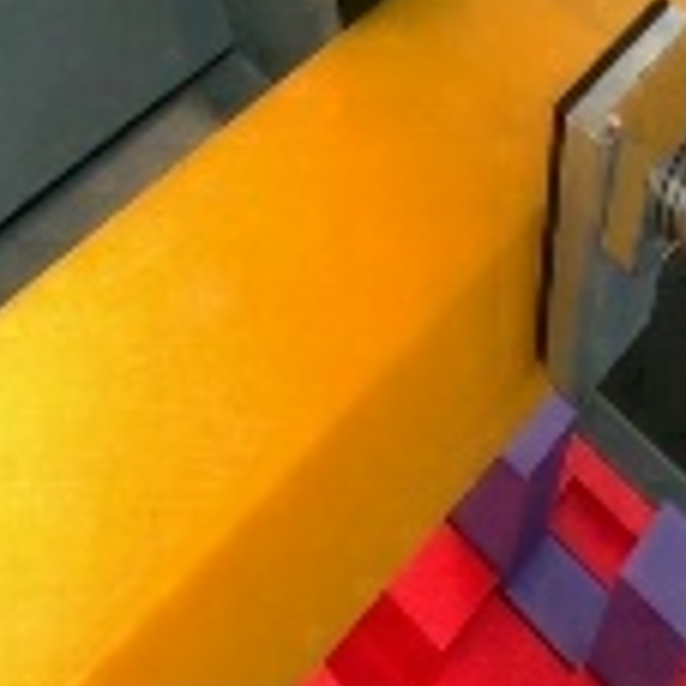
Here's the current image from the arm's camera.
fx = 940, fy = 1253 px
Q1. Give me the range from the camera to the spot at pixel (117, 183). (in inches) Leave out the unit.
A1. 21.7

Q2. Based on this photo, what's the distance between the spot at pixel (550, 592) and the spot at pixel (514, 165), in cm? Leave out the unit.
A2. 28.1

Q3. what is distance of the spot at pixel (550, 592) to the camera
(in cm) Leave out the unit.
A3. 37.4

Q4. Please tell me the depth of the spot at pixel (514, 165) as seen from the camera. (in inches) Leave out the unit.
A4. 4.6

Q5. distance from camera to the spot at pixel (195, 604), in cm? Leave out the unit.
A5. 9.3

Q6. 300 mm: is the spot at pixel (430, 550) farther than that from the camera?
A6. Yes

